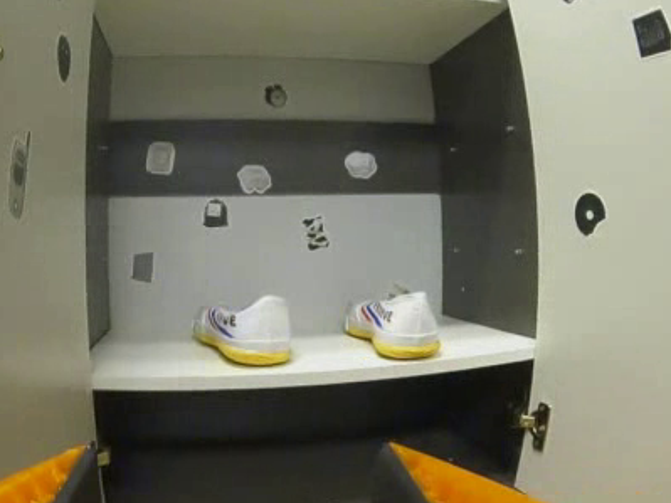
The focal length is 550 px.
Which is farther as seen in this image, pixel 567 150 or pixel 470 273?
pixel 470 273

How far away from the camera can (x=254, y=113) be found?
27.61 inches

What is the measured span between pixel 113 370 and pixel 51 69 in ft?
0.993

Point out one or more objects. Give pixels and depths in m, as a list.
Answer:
- cabinet shelf (165, 367): 0.475 m

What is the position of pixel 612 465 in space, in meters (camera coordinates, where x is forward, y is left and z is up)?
(0.396, -0.254, -0.211)

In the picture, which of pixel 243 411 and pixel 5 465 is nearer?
pixel 5 465

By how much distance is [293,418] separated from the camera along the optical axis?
27.96 inches

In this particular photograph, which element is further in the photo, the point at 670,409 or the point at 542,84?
the point at 542,84

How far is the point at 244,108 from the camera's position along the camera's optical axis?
697 millimetres

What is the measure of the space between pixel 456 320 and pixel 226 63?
509 mm

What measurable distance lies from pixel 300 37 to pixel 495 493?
653 millimetres

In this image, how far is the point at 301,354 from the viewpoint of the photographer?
1.792 ft

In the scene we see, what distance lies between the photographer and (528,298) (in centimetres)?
55.7

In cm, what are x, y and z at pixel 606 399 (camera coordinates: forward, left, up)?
(41.8, -24.5, -14.7)

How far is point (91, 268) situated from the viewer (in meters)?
0.566

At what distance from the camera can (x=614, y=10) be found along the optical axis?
1.250 ft

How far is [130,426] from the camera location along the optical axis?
0.656 metres

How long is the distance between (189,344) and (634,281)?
472 mm
